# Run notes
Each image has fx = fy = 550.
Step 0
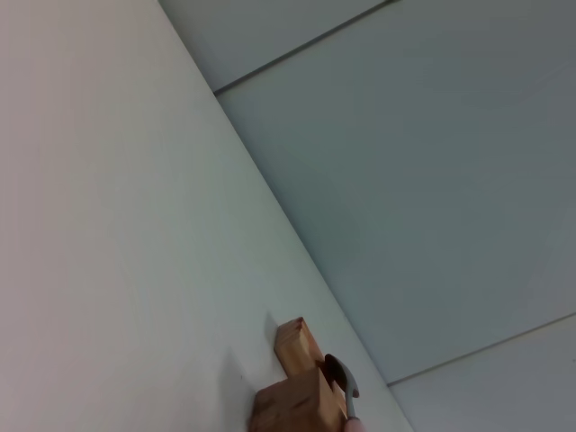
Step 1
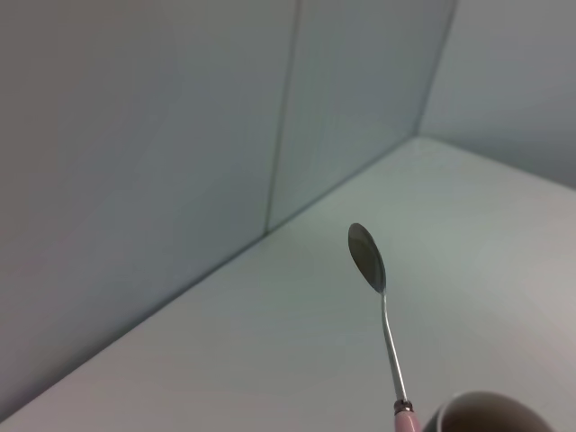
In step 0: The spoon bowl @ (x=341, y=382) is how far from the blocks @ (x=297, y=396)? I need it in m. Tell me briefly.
approx 0.075 meters
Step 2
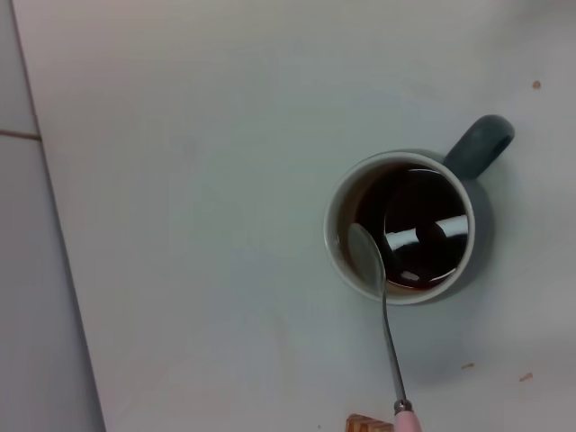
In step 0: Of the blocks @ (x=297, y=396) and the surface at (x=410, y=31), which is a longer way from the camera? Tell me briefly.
The surface at (x=410, y=31) lies farther out.
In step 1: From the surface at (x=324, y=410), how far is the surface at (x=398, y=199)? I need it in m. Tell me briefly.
I'd say 0.353 meters.
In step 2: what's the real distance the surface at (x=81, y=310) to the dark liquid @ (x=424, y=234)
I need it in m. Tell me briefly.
Close to 0.292 meters.
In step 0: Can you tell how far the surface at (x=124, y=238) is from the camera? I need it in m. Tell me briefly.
Looks like 0.176 meters.
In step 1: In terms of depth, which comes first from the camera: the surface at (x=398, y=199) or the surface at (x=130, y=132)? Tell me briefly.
The surface at (x=130, y=132), by the look of it.
